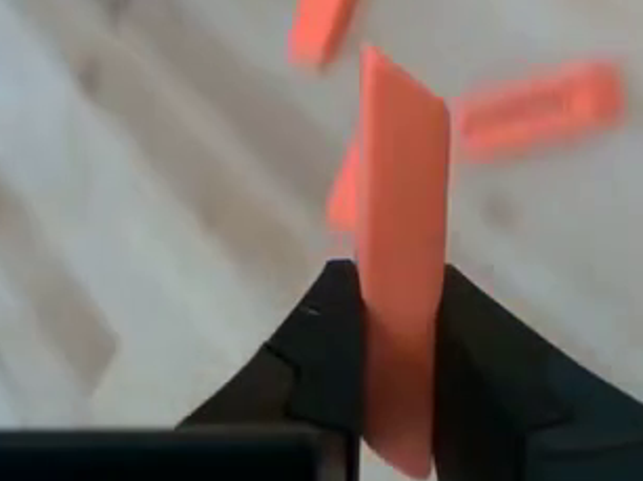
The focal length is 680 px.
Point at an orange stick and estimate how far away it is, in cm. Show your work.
Position in the image: (402, 129)
Endpoints: (357, 261), (443, 263)
Apparent size = √((443 - 357)² + (263 - 261)²) = 86 px
True size ≈ 1.1 cm
Distance = focal length × true size / apparent size = 680 × 1.1 / 86 = 8.7 cm
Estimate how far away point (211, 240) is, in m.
0.34
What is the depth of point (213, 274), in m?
0.33
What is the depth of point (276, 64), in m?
0.32
